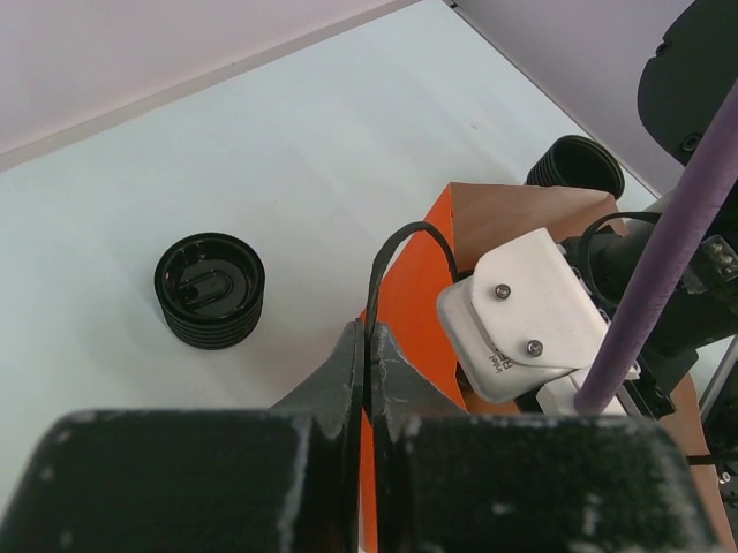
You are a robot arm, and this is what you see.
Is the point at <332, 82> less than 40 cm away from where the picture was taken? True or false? False
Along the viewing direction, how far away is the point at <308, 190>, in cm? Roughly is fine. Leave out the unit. 54
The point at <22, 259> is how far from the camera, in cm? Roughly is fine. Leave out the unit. 42
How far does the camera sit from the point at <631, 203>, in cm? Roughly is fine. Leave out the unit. 69
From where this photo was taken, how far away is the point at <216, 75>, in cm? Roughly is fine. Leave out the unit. 57
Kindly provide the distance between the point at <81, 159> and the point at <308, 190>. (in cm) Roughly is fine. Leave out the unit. 24
